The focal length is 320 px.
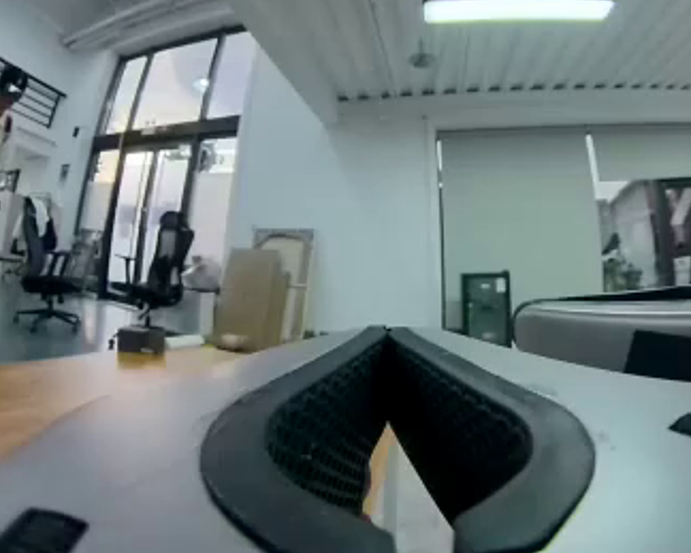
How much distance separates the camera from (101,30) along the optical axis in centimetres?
408.2

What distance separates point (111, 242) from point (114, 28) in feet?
12.53

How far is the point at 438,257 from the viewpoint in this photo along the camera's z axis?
3.09 m

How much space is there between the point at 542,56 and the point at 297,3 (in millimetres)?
2170

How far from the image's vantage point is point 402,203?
3169mm

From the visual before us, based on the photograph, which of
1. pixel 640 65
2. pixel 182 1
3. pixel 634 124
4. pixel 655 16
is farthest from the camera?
pixel 182 1

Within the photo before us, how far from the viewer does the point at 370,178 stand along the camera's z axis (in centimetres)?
323.8

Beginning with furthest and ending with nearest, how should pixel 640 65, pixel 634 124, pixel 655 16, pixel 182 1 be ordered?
pixel 182 1 > pixel 634 124 > pixel 640 65 > pixel 655 16

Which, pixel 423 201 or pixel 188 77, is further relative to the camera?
pixel 188 77

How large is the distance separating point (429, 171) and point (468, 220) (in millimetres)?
641

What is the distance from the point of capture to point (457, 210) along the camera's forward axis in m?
3.12

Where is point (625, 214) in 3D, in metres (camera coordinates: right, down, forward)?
(2.988, -0.463, 2.730)

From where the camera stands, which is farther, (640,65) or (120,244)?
(120,244)

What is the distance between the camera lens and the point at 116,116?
4672 mm

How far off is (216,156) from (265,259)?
1.83 m

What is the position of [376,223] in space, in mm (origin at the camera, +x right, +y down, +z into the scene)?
(308, -525, 3226)

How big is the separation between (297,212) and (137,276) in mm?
2680

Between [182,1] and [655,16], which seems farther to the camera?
[182,1]

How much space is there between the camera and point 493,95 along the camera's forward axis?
2786mm

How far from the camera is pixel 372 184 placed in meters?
3.23

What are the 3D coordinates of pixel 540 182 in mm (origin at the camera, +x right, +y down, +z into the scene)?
(2036, -881, 2921)

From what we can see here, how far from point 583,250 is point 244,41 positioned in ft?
17.78

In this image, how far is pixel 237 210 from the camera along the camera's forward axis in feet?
11.74
